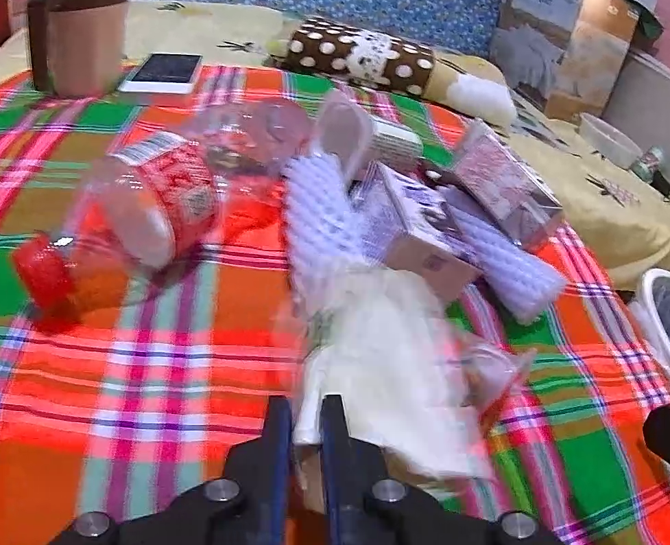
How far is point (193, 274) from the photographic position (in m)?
0.187

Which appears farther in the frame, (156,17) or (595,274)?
(156,17)

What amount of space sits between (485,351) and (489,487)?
0.055 metres

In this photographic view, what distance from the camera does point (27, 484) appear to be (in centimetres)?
9.7

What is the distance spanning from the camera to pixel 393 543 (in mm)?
65

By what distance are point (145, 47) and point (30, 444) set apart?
0.836m

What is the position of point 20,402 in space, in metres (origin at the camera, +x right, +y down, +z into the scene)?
(-0.114, 0.046, 0.116)

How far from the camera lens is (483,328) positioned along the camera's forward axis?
0.209m

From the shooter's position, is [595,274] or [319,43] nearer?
[595,274]

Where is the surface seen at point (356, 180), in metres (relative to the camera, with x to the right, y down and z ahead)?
(0.014, -0.056, 0.253)

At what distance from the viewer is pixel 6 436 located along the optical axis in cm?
10.5

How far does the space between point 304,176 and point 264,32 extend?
909 mm

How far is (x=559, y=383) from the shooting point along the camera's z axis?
19.3 centimetres

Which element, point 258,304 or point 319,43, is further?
point 319,43

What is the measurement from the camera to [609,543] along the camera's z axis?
0.417 ft

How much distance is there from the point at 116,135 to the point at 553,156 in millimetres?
800

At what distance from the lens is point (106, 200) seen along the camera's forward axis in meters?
0.155

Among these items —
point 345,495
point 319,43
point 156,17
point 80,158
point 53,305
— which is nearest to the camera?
point 345,495

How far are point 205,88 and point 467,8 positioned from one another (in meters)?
1.271

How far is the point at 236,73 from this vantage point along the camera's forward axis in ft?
1.329

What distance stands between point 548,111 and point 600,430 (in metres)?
1.204

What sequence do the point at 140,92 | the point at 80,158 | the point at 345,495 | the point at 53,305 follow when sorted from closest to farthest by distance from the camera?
the point at 345,495, the point at 53,305, the point at 80,158, the point at 140,92

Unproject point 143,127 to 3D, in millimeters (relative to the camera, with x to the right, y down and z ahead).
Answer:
(-142, -111, 281)
